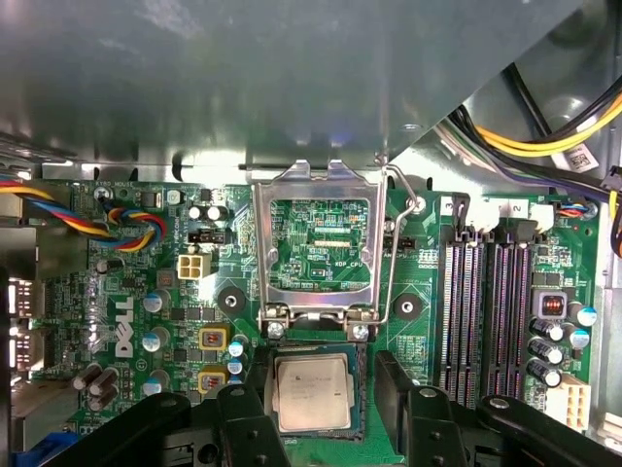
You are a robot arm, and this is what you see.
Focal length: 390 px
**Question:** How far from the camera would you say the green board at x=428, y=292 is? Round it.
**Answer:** The green board at x=428, y=292 sits about 16 centimeters away.

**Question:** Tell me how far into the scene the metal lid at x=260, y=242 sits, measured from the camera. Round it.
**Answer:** Close to 15 centimeters.

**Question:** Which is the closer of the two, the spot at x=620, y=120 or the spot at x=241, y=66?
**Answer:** The spot at x=241, y=66 is closer to the camera.

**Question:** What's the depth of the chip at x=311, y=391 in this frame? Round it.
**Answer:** The chip at x=311, y=391 sits about 16 centimeters away.

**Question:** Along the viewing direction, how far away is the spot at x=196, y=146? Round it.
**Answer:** The camera is 13 centimeters from the spot at x=196, y=146.

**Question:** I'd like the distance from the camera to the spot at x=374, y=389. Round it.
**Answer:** 15 centimeters from the camera.

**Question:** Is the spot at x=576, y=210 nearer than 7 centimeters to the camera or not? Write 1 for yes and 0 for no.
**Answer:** 0

